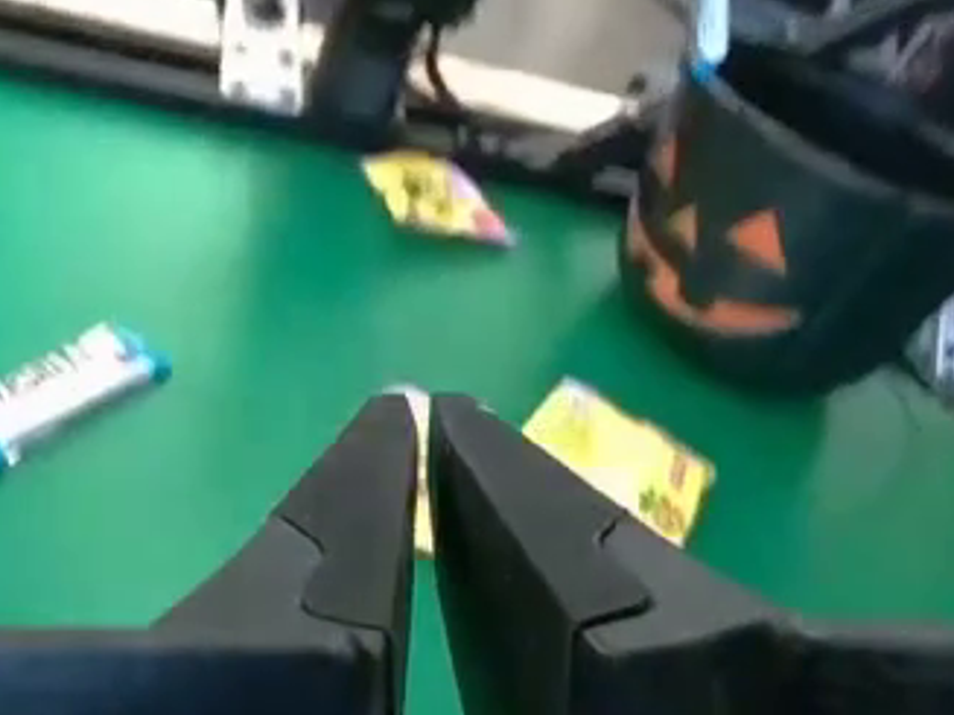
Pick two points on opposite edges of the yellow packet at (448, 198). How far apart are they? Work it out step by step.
Actual size ≈ 7.7 cm
Opposite edges: (368, 178), (495, 210)
Size in the image = √((495 - 368)² + (210 - 178)²) = 131 px
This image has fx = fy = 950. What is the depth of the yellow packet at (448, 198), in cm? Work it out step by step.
Distance = focal length · actual size / size in the image = 950 · 7.7 / 131 = 55.8 cm
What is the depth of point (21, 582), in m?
0.300
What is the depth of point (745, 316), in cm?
45.0
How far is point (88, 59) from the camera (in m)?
0.554
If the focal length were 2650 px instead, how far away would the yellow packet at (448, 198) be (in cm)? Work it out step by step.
Distance = focal length · actual size / size in the image = 2650 · 7.7 / 131 = 155.8 cm
